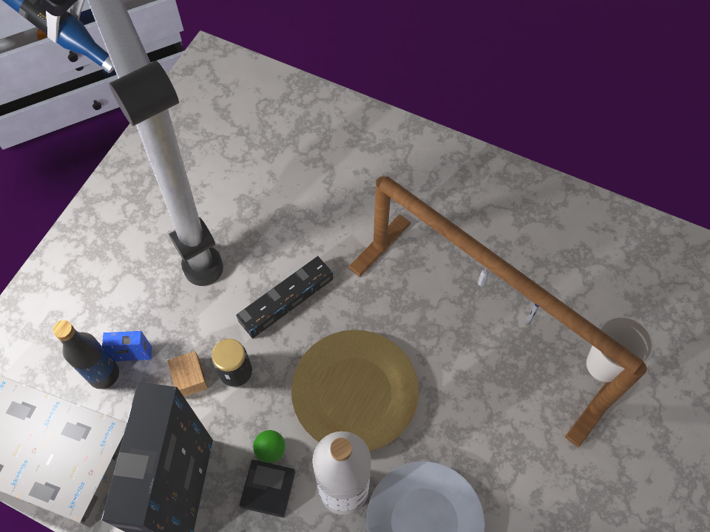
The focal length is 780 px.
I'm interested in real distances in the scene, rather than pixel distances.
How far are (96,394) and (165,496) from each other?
391 mm

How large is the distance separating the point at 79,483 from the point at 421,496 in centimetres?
58.7

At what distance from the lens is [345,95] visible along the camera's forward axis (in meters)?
1.76

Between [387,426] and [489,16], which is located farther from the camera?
[489,16]

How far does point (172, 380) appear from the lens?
1472 mm

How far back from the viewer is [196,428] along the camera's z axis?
1.28m

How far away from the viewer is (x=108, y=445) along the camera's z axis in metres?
1.36

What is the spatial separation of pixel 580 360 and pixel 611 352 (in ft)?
0.86

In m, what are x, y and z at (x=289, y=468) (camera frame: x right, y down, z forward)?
(-0.114, 0.354, 1.372)

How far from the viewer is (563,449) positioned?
55.70 inches

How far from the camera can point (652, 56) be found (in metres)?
2.85

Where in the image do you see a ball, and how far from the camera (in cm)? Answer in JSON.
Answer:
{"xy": [269, 446], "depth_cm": 136.1}

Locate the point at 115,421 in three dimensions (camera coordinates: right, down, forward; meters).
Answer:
(-0.421, 0.274, 1.382)

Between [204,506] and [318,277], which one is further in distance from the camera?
[318,277]

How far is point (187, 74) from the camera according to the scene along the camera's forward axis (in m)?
1.79

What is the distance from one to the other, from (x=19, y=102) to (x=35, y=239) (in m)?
0.46

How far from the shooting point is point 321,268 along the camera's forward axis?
5.037ft

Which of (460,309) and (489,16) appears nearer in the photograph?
(460,309)

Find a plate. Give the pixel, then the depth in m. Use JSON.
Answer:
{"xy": [355, 388], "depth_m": 1.461}
